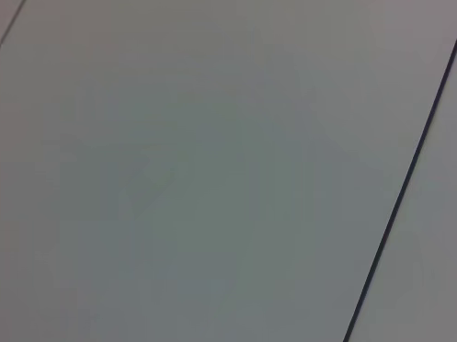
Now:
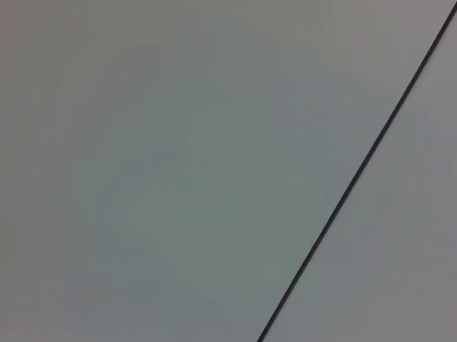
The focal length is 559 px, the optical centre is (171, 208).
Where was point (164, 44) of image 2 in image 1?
[172, 145]
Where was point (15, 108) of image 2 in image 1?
[39, 225]
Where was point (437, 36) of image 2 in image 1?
[435, 100]
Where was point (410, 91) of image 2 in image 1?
[418, 157]
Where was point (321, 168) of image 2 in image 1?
[343, 244]
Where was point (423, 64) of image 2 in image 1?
[426, 129]
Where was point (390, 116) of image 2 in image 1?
[403, 183]
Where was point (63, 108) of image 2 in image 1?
[85, 218]
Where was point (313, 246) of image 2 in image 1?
[349, 324]
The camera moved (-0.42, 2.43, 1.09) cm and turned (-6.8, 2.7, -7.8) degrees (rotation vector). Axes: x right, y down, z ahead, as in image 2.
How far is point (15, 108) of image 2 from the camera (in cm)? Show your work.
In image 1: (39, 225)
Lens distortion: small
Corrected for the turn = (39, 225) rotated by (6.8, -2.7, 7.8) degrees = (14, 138)
Shift in y = 138 - 108 = 30 px
Pixels from centre = 138 - 208 = -70 px
Depth = (focal length · move down - pixels from centre · move ahead) / shift = (559 · 2.43 - (-70) · 1.09) / 30 = (1358.37 - (-76.3)) / 30 = 1434.67 / 30 = 47.8 cm
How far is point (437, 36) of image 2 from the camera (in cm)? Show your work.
In image 1: (435, 100)
Lens distortion: small
Corrected for the turn = (435, 100) rotated by (6.8, -2.7, 7.8) degrees = (427, 68)
Shift in y = 68 - 36 = 32 px
Pixels from centre = 68 - 208 = -140 px
Depth = (focal length · move down - pixels from centre · move ahead) / shift = (559 · 2.43 - (-140) · 1.09) / 32 = (1358.37 - (-152.6)) / 32 = 1510.97 / 32 = 47.2 cm
